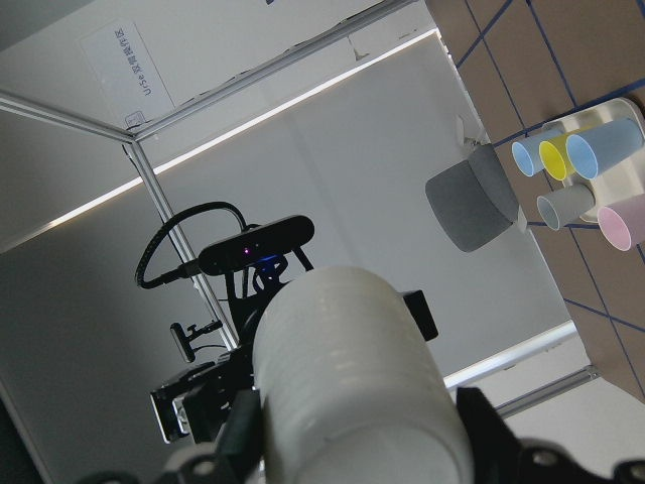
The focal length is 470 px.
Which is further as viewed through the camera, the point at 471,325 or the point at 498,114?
the point at 471,325

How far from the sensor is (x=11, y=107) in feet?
2.811

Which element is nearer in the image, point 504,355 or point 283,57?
point 283,57

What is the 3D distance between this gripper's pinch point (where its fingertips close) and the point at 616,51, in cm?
73.1

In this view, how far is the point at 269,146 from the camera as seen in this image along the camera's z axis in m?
2.325

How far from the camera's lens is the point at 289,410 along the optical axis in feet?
0.400

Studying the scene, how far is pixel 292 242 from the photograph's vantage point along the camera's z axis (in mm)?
339

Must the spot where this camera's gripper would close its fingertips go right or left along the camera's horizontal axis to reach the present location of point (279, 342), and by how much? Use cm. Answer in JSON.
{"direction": "left", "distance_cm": 2.7}

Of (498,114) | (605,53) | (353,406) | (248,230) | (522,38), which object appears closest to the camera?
(353,406)

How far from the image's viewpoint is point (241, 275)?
1.098ft

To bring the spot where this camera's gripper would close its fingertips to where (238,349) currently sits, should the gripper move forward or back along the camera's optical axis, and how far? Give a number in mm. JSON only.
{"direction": "forward", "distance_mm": 106}

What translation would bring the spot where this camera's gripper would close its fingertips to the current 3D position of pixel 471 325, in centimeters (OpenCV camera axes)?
(70.9, 37.6, 219.3)

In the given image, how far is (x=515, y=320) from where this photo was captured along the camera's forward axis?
234.0 centimetres

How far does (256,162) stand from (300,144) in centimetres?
24.0

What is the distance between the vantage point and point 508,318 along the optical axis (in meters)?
2.341

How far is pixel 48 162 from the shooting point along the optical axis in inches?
91.54

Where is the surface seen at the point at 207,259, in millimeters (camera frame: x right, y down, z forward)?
(-86, 15, 330)

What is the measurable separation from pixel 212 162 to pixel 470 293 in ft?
4.769

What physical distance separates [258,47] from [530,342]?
199.8cm

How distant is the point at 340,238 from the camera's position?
7.699 feet

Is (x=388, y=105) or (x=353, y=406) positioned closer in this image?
(x=353, y=406)

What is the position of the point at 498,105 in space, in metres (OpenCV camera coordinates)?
(0.415, -0.326, 1.138)

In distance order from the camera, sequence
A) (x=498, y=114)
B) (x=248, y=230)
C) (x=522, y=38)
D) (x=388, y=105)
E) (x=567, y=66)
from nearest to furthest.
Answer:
(x=248, y=230) < (x=567, y=66) < (x=522, y=38) < (x=498, y=114) < (x=388, y=105)

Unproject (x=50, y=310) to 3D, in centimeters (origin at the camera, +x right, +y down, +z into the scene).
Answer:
(-143.0, 36.7, 239.4)

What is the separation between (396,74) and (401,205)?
25.06 inches

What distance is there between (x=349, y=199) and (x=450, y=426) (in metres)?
2.223

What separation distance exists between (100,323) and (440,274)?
5.758ft
